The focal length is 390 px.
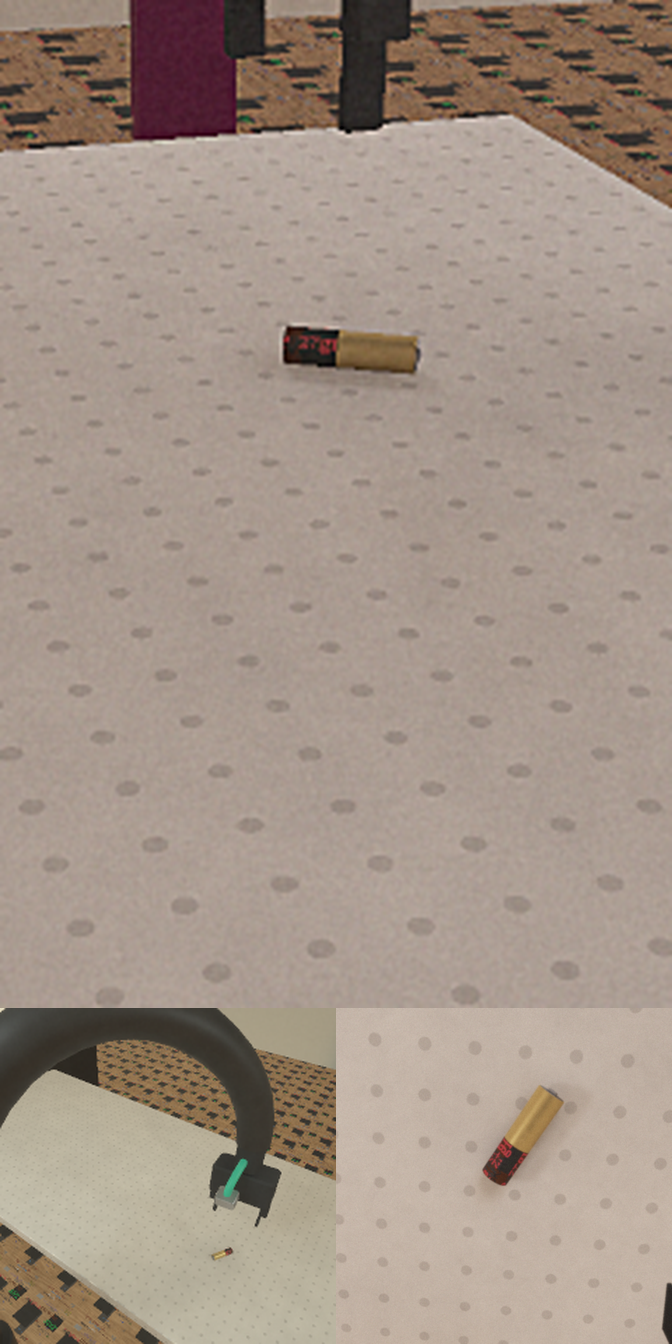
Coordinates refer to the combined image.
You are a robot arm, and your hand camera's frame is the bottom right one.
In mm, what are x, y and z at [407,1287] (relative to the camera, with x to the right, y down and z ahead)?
(-56, 64, 231)

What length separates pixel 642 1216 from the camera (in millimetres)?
203

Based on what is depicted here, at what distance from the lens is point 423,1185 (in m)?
0.210

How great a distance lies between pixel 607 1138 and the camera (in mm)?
192

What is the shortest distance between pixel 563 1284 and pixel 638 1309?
0.149 feet

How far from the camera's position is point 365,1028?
18.9 centimetres

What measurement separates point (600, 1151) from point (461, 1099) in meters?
0.073

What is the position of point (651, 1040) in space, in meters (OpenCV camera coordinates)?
(0.067, -0.062, 0.177)

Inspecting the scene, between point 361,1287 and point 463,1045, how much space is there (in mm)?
149

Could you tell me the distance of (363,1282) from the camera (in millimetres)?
233

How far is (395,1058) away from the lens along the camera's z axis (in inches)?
7.56

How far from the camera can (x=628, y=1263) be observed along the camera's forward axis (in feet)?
0.694

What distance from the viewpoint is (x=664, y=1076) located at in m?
0.181
